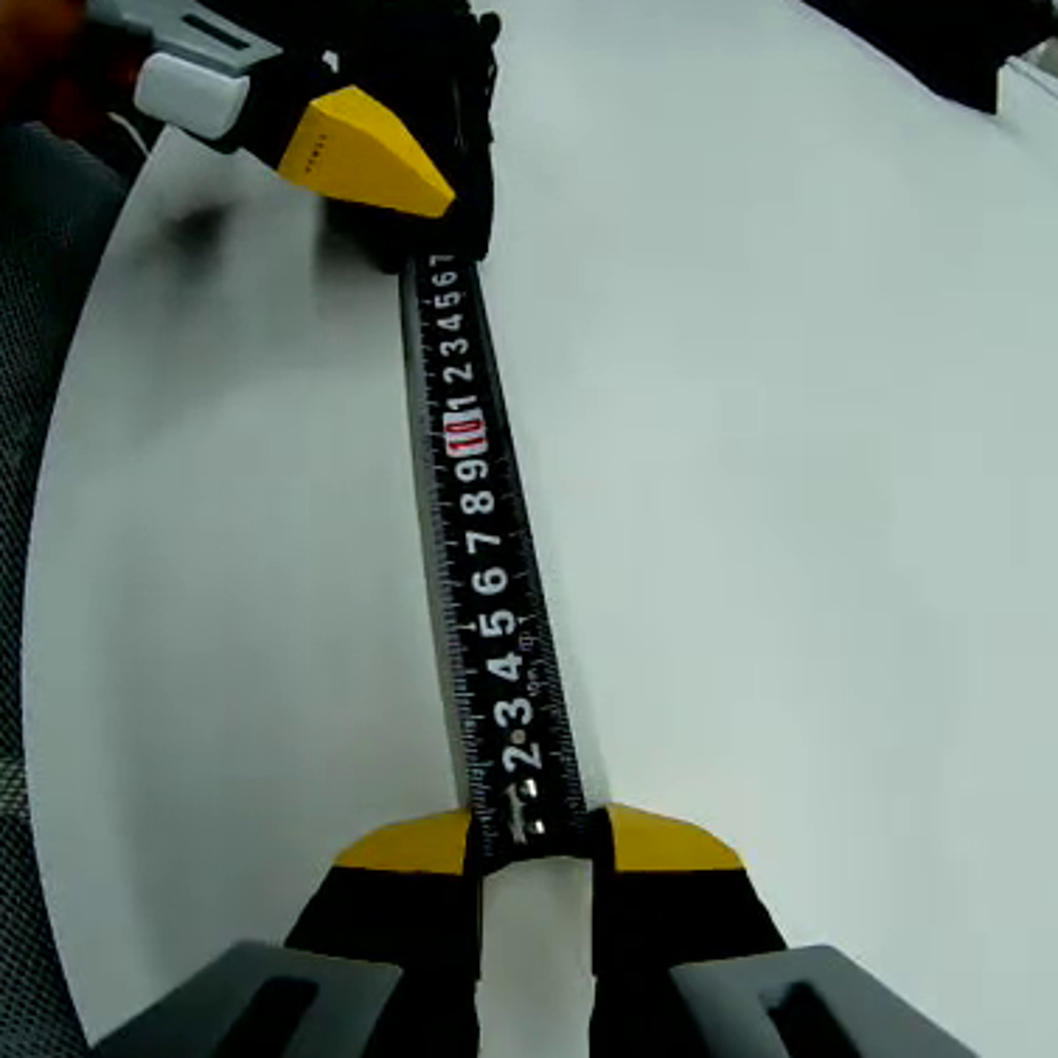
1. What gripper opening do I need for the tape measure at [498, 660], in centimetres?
2cm.
